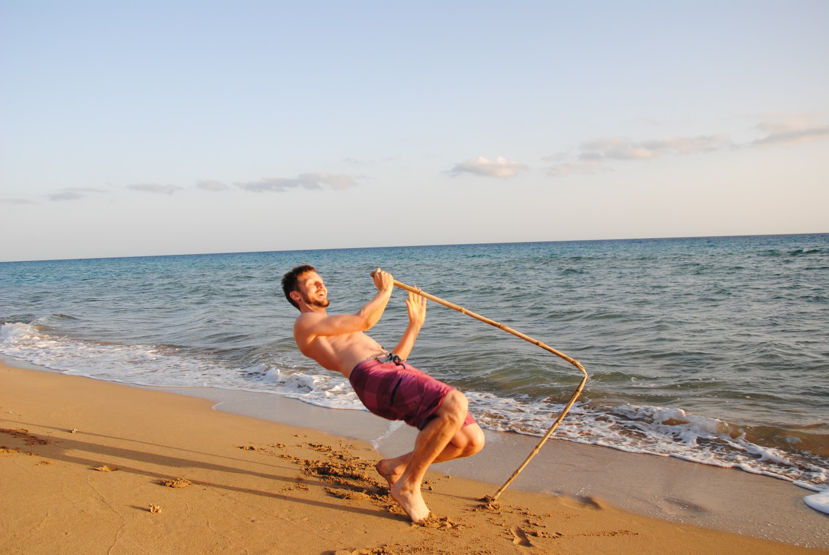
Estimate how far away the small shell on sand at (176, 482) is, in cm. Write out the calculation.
Endpoints: (159, 483), (192, 483)
True size ≈ 21.3 cm
Size in pixels = 192 - 159 = 33 px
Focal length ≈ 550 px
Depth = focal length * true size / size in pixels = 550 * 21.3 / 33 = 355.0 cm
